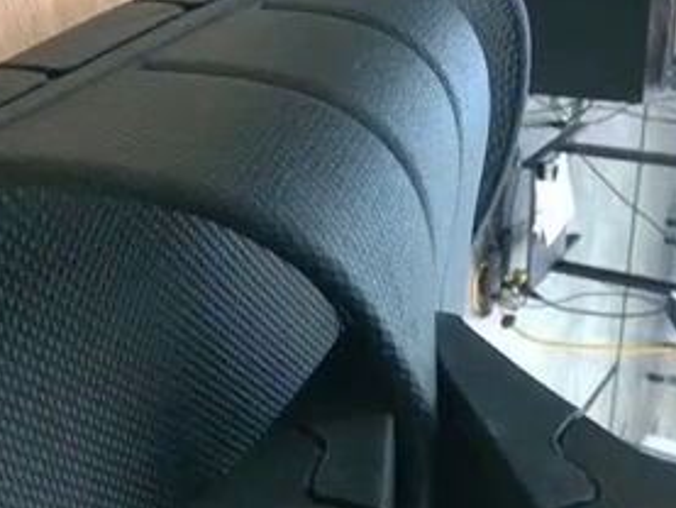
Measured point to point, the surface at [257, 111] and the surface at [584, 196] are 351.3 cm apart.
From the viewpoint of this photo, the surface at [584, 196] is 342.5 cm away.
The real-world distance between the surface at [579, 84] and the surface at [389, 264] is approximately 243.0 cm.
